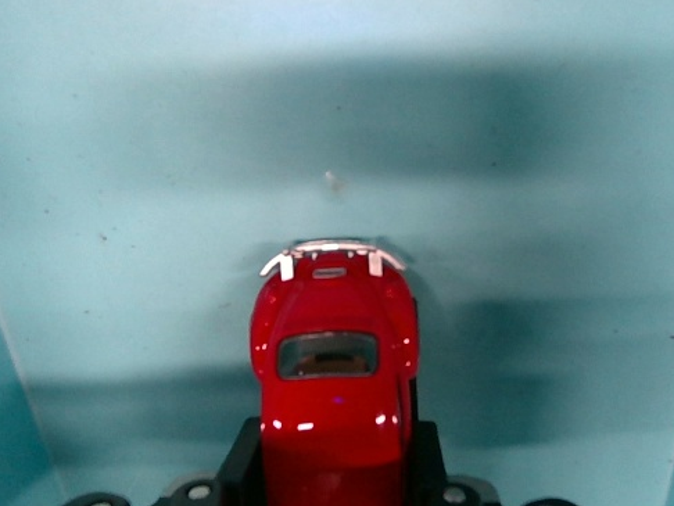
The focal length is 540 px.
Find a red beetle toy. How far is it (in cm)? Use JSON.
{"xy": [334, 332], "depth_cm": 12.8}
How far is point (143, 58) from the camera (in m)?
0.136
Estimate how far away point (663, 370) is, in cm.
16.8
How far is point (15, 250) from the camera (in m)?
0.158
